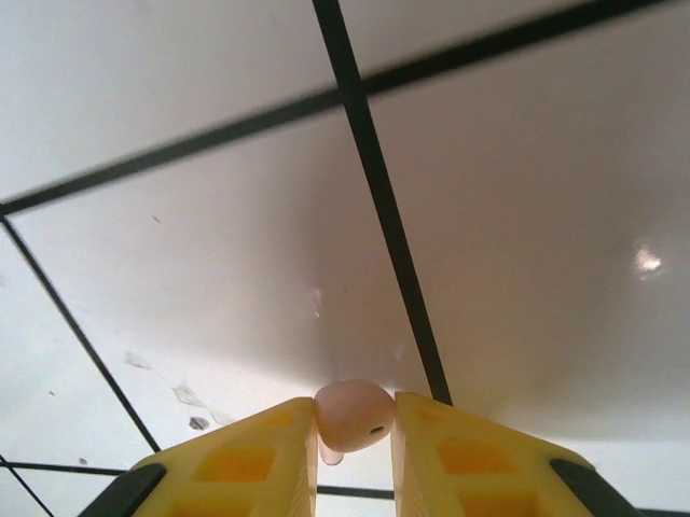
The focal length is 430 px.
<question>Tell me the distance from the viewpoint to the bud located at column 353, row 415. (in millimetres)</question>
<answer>around 88 mm</answer>
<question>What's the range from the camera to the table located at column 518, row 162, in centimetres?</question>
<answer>around 6.6 cm</answer>
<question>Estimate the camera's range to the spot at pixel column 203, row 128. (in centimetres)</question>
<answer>around 8.0 cm</answer>
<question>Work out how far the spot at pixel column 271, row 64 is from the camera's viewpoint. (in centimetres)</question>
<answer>around 7.0 cm</answer>
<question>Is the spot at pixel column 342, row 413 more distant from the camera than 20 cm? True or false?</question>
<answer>false</answer>
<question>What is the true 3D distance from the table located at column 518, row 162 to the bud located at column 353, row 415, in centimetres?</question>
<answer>around 5.8 cm</answer>
